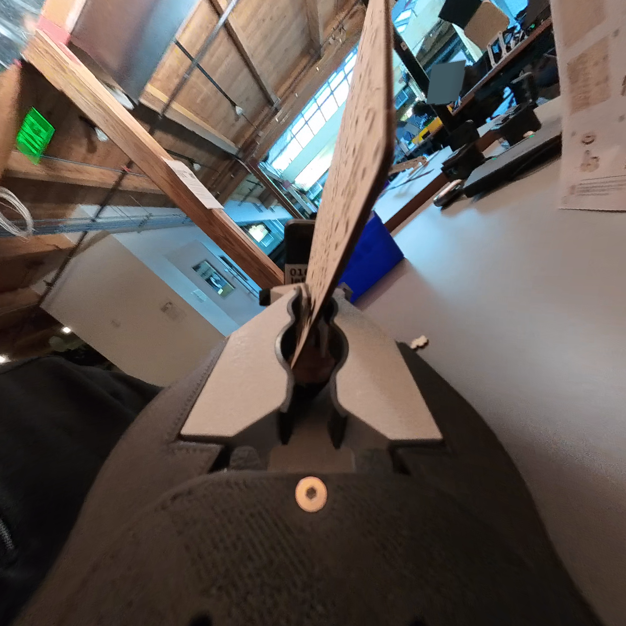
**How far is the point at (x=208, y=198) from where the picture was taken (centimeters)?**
around 196.0 centimeters

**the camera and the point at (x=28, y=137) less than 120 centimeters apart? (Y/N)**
N

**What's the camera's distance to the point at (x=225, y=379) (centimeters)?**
around 7.9 centimeters

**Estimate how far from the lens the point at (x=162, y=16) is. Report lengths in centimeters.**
around 172.2 centimeters

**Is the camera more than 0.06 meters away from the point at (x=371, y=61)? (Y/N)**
Y

